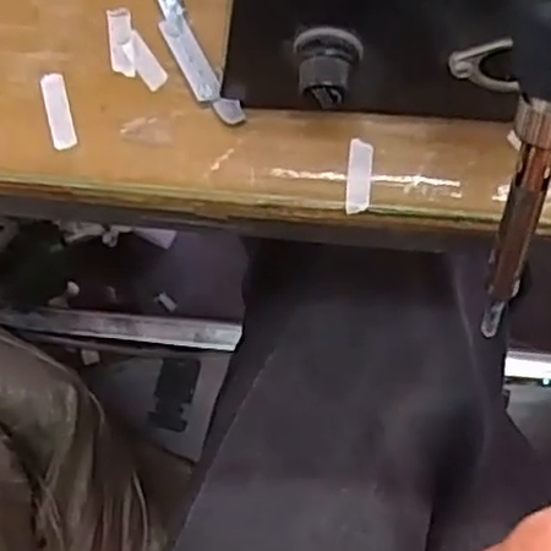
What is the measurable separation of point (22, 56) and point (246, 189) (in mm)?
70

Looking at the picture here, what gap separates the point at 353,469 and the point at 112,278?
0.634m

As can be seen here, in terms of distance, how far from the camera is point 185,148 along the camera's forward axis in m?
0.217

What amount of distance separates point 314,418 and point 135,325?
46.5 cm

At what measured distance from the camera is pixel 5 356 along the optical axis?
72.2 centimetres

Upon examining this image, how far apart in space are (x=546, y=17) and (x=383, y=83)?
0.069m

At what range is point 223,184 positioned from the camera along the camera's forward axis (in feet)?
0.711

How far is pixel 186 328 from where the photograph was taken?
82.7 cm

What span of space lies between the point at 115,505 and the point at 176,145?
61.9 cm

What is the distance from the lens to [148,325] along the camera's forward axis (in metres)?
0.826

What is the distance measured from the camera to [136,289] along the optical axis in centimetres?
99.7

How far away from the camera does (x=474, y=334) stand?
42.4cm

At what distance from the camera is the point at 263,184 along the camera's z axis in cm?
21.6

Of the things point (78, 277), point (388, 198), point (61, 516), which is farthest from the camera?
point (78, 277)

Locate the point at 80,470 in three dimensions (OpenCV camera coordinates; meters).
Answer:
(-0.174, 0.174, 0.714)

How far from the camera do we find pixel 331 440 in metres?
0.391

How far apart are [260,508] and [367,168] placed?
22.8cm

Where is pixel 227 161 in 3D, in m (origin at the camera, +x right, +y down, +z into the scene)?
(-0.013, -0.030, 0.216)

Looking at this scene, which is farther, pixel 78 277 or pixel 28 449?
pixel 78 277

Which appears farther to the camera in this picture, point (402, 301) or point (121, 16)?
point (402, 301)

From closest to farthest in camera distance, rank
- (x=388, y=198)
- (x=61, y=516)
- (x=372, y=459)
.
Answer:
(x=388, y=198) < (x=372, y=459) < (x=61, y=516)

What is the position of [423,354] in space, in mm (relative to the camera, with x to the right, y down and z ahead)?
(75, 40, 406)

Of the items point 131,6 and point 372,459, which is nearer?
point 131,6
